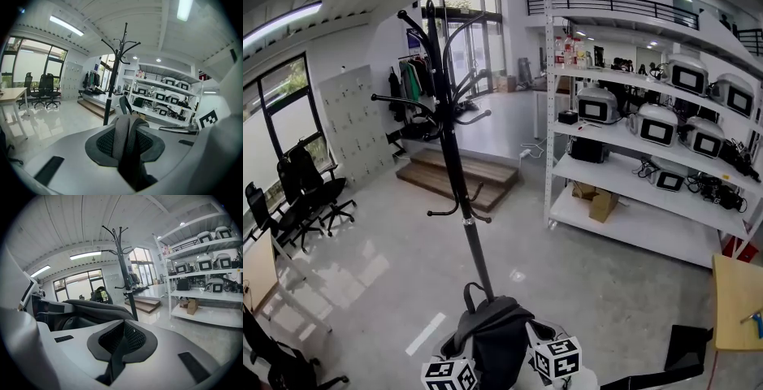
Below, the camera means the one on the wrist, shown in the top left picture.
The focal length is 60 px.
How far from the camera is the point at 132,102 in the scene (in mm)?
1676

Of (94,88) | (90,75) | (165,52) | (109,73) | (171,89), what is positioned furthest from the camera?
(109,73)

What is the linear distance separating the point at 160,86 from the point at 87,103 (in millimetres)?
2799

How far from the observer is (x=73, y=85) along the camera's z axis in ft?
7.56

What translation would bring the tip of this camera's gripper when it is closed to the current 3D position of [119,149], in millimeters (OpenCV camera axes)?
(-13, 31, -36)

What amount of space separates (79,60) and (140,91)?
11.208ft

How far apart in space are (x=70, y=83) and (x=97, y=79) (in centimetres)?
166.0

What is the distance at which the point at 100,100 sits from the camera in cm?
260.9

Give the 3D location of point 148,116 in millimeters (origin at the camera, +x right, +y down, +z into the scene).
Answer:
(908, 667, 1823)

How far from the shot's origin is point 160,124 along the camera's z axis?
1.64 metres

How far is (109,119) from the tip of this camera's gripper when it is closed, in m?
1.83

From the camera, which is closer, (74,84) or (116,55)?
(116,55)

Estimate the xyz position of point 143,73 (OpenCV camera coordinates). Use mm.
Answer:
(528, -579, 1313)

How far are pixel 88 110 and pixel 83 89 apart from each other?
1960 millimetres

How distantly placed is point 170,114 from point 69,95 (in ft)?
13.65

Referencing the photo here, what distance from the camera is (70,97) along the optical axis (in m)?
2.31

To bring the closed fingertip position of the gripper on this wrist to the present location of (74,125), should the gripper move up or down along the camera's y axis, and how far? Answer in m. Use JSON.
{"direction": "down", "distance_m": 0.632}

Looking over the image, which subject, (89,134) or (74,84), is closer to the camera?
(89,134)

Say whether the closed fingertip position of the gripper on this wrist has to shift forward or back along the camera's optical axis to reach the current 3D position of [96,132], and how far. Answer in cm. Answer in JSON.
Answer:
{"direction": "back", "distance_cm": 4.1}

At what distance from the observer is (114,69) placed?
1.552 feet

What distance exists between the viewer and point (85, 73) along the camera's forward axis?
9.618ft

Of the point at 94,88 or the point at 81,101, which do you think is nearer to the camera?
the point at 81,101

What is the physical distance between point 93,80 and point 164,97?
3.62 meters

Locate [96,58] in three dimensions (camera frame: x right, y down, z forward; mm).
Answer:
(-1756, -2631, 3279)

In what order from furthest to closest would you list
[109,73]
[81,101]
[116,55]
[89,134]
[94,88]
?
[109,73] → [94,88] → [81,101] → [116,55] → [89,134]

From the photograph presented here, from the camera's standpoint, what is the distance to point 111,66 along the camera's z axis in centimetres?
496.6

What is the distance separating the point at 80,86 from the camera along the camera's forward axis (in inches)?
113.32
